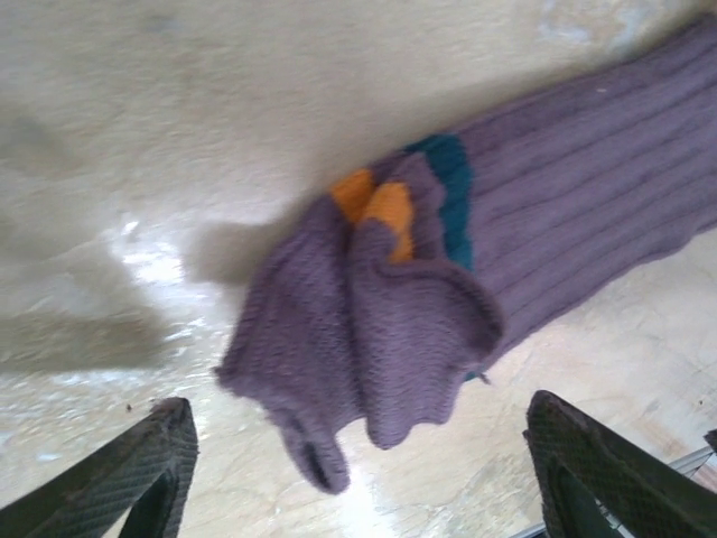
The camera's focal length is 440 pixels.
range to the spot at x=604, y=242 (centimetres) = 15
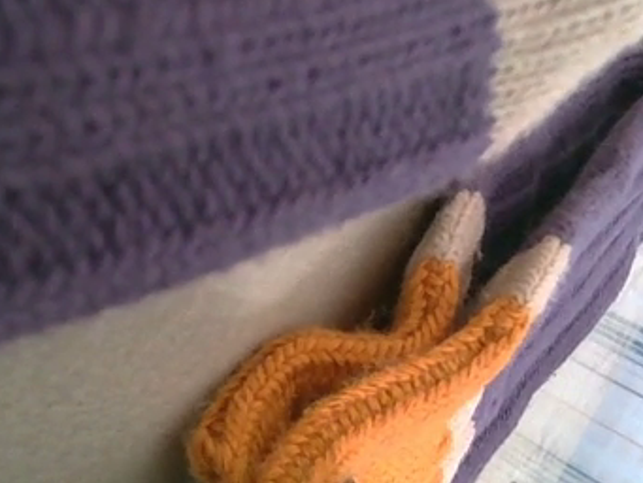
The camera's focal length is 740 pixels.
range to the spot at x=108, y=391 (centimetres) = 6
